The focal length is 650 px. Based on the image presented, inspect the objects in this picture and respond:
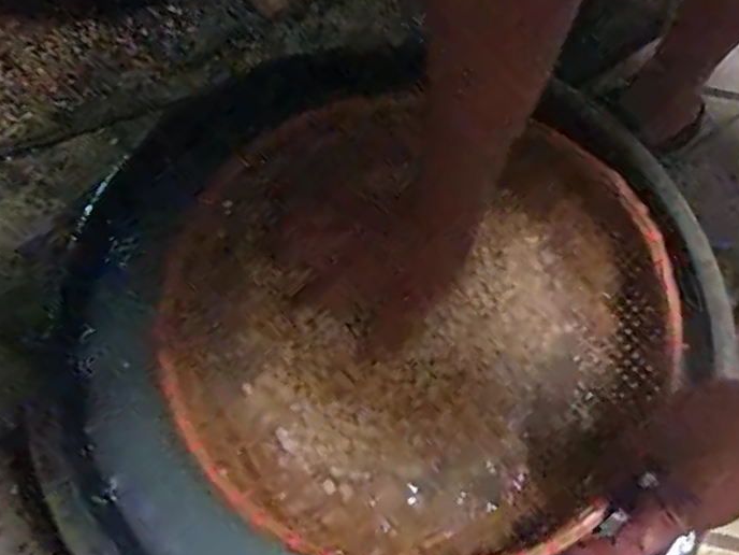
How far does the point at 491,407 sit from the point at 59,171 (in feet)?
1.53

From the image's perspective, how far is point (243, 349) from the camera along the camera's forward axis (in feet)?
1.57

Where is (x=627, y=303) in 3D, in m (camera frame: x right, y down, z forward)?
(0.195, 0.020, 0.490)

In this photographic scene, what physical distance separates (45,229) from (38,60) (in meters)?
0.19

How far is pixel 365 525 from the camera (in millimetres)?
428

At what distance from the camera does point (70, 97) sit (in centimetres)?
66.9

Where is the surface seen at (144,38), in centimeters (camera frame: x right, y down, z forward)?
(-23.5, -25.0, 68.0)

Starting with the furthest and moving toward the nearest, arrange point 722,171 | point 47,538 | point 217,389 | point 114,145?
1. point 722,171
2. point 114,145
3. point 47,538
4. point 217,389

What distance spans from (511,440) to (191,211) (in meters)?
0.29

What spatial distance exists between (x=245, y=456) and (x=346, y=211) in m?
0.20

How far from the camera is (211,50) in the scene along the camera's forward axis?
68.5cm

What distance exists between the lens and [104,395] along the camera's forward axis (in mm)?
465

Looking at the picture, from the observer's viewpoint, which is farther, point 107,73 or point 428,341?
point 107,73

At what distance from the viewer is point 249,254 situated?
19.83 inches

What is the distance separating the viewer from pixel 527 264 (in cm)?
51.8

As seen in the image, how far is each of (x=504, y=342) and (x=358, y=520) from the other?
0.16m

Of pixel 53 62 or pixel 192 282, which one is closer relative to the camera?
pixel 192 282

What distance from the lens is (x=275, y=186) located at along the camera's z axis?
0.52 meters

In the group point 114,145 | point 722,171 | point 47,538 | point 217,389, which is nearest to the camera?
point 217,389

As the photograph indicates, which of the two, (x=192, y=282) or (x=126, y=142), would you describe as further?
(x=126, y=142)

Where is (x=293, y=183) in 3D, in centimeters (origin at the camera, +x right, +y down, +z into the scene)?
(-6.0, -7.5, 52.1)

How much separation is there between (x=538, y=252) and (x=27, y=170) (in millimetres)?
488

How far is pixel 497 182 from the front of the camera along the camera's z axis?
540 mm
